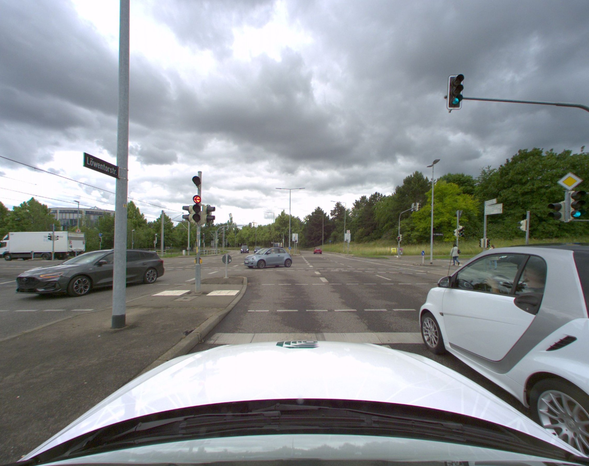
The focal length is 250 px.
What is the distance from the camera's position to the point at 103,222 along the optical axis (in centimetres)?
5697

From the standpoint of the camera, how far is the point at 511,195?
1748 inches

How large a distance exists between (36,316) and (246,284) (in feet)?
19.3

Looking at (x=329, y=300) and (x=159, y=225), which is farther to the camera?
(x=159, y=225)

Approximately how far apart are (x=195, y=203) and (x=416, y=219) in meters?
50.1

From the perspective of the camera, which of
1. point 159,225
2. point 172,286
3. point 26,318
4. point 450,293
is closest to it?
point 450,293

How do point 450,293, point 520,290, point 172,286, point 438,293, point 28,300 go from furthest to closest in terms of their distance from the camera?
point 172,286, point 28,300, point 438,293, point 450,293, point 520,290

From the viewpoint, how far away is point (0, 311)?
20.0ft

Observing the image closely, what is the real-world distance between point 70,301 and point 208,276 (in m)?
5.87

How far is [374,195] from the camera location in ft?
230

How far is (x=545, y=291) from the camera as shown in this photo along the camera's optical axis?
199 cm

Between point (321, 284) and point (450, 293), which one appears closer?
point (450, 293)

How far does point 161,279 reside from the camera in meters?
11.0

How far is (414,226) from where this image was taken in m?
48.8

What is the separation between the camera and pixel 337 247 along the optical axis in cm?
7387

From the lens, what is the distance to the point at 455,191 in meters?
46.5

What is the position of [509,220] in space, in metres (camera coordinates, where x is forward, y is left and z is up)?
(43.00, -36.40, 2.06)

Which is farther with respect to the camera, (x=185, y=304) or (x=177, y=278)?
(x=177, y=278)

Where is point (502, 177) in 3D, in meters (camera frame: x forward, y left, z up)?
(47.93, -38.93, 10.11)

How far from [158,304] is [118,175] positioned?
3567mm

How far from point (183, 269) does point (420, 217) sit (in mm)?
45021

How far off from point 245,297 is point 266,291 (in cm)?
114

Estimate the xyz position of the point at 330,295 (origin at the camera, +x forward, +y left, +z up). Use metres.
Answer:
(7.70, -1.10, -1.92)
